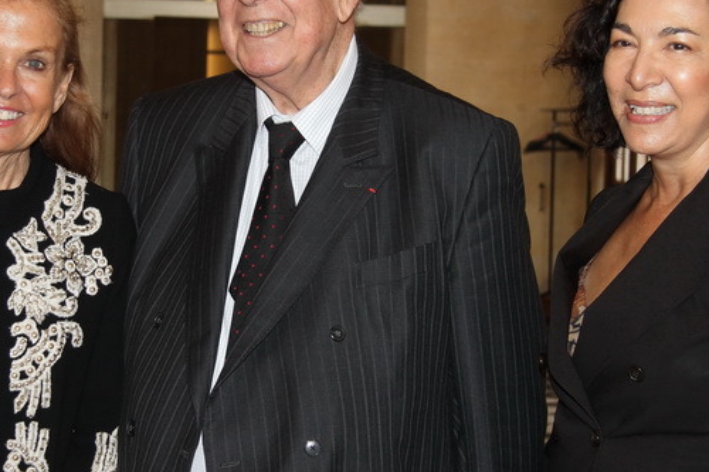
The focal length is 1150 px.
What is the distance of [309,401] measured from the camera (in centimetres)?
229

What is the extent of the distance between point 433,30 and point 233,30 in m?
8.80

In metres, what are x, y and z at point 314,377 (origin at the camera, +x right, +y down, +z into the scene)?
(-0.08, 0.28, 2.29)

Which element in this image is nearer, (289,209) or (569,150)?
(289,209)

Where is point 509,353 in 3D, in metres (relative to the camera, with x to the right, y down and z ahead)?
(0.32, 0.24, 2.39)

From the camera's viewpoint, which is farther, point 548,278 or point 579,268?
point 548,278

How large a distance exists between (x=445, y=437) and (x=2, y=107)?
3.78 feet

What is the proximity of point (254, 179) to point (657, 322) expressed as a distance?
0.90 meters

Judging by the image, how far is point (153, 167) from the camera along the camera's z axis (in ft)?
8.79

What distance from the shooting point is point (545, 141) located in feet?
35.6

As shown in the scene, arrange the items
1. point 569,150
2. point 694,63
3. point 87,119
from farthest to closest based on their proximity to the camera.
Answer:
point 569,150 > point 87,119 > point 694,63

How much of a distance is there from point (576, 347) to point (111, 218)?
1046 mm

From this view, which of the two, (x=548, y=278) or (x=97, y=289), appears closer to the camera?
(x=97, y=289)

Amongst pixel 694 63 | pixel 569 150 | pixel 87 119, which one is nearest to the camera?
pixel 694 63

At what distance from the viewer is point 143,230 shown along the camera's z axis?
8.43 ft

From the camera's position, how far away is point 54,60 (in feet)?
8.08

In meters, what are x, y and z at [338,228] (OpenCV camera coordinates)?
(-0.03, -0.01, 2.36)

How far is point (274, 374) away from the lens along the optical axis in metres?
2.29

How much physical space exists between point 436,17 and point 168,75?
2.84 metres

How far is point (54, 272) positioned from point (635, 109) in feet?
4.08

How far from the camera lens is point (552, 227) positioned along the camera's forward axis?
36.4 feet

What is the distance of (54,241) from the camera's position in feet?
8.00

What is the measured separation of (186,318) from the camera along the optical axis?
7.84ft
